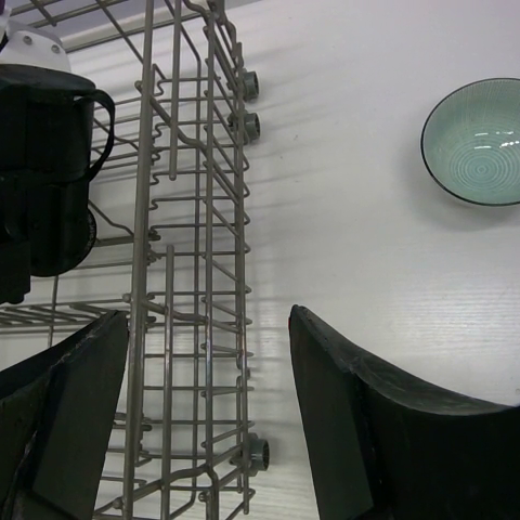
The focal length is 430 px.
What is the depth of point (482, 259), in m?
0.37
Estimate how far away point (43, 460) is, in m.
0.08
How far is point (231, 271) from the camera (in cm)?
42.8
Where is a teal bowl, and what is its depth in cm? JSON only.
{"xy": [494, 140], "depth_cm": 36.6}
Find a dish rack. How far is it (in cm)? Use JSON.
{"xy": [185, 454], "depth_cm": 40.2}
